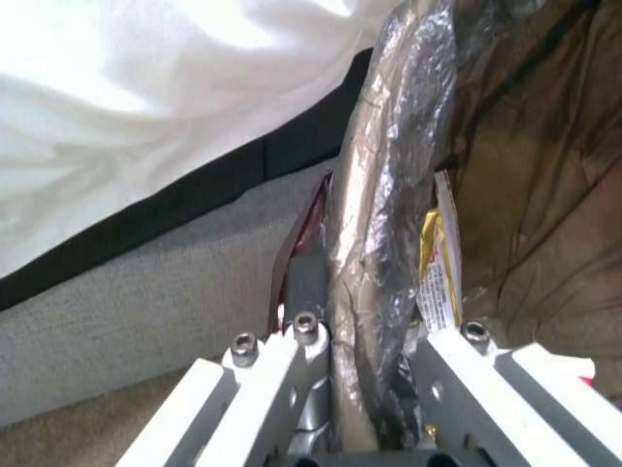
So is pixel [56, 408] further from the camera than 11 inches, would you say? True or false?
True.
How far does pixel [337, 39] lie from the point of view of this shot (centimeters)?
Roughly 19.9 centimeters.
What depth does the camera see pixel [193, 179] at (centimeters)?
It's about 27.4 centimeters away.
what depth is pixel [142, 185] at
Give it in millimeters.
The depth is 204 millimeters.
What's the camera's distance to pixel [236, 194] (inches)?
I'd say 12.6 inches.
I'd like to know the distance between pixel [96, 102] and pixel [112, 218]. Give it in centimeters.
Looks like 13.1 centimeters.
